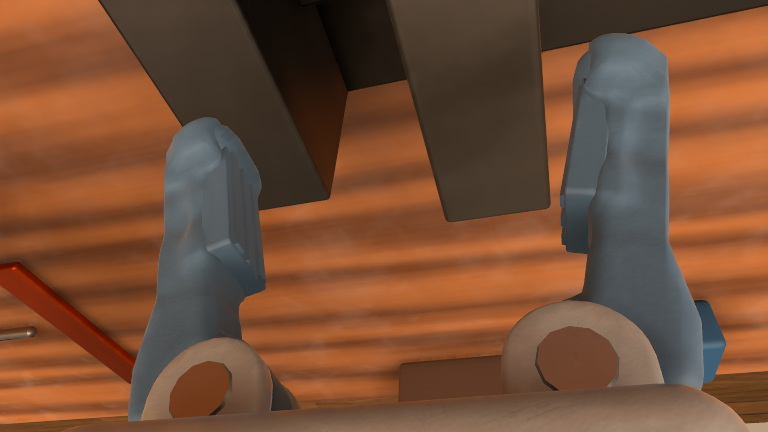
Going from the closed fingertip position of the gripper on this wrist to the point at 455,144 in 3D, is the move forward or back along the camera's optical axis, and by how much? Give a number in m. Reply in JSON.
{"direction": "forward", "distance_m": 0.036}

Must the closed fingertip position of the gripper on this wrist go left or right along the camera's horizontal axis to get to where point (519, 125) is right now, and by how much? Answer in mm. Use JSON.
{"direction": "right", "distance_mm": 34}

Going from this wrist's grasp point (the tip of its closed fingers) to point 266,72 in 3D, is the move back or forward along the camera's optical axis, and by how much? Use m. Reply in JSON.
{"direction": "forward", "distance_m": 0.048}

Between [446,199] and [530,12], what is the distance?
6.5 centimetres

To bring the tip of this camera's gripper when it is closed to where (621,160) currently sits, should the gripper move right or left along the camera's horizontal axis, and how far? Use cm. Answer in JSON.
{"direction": "right", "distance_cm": 3.4}

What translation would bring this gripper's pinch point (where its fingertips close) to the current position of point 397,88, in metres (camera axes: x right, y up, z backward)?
(0.003, 0.044, -0.157)

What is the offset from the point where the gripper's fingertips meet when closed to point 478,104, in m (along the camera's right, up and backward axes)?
(0.022, 0.008, -0.025)

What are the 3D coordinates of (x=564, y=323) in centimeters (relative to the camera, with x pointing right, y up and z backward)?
(2.3, -1.3, -6.7)

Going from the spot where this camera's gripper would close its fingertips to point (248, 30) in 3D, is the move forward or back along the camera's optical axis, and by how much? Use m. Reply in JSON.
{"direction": "forward", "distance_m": 0.038}

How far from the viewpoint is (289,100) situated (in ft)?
0.597

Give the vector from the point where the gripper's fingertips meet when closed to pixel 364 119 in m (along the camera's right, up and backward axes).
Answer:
(-0.015, 0.031, -0.173)

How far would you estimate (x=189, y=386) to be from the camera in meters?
0.075

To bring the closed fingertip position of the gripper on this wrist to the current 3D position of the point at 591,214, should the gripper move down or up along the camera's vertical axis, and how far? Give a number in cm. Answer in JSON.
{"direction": "down", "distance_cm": 2.2}

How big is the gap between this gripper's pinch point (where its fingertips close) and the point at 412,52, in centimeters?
2.5

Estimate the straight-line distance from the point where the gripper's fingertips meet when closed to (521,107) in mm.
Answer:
43

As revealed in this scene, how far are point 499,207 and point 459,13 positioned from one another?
0.068m

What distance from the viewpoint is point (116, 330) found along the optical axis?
47.5 cm

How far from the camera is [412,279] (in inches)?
15.68

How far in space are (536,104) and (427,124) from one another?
30 millimetres

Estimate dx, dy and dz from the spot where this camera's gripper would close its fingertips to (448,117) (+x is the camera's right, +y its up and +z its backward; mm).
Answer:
(14, 5, -29)
